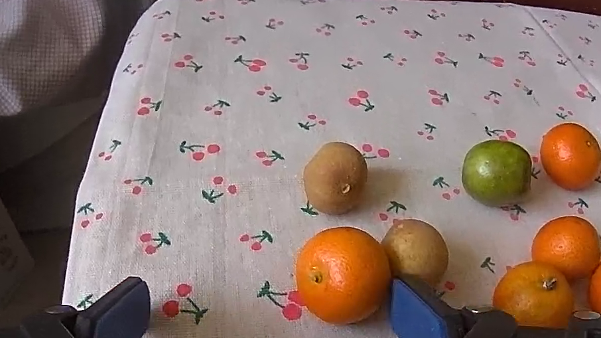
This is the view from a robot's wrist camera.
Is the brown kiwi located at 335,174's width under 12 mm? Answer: No.
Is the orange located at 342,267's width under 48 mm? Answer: Yes.
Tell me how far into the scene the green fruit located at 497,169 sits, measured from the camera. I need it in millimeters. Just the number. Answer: 194
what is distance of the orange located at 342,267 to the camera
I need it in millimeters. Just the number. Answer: 154
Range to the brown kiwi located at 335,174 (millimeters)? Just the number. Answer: 190
